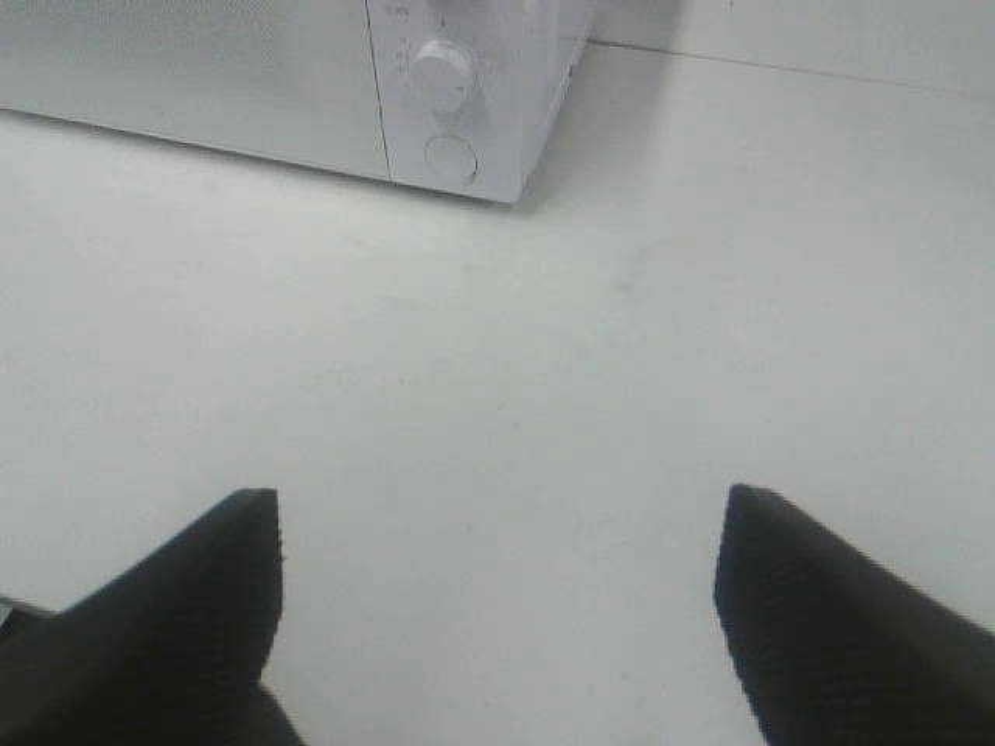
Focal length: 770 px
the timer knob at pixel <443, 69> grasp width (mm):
36
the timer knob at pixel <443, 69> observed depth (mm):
437
